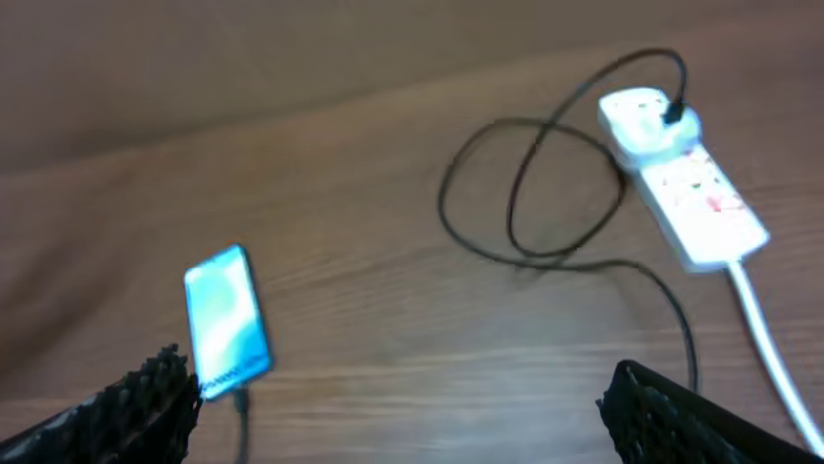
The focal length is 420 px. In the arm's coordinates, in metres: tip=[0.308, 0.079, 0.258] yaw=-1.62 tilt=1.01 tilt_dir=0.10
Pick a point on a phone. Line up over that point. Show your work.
Phone: at (233, 355)
Where the gripper would land: (488, 463)
Error right in the image ~ -0.238 m
Error up in the image ~ 0.093 m
Image right, in the arm's axes = (cos(yaw), sin(yaw)) = (cos(-1.62), sin(-1.62)) = (-0.049, -0.999)
Image up, in the arm's axes = (-sin(yaw), cos(yaw)) = (0.999, -0.049)
Move = error right * image right + error up * image up = -0.238 * (-0.049, -0.999) + 0.093 * (0.999, -0.049) = (0.105, 0.233) m
Target = tip + move = (0.308, 0.079) + (0.105, 0.233) = (0.413, 0.312) m
Length of the move = sqrt(0.105**2 + 0.233**2) = 0.256 m
Already lined up (within 0.02 m)? 0.256 >= 0.02, so no
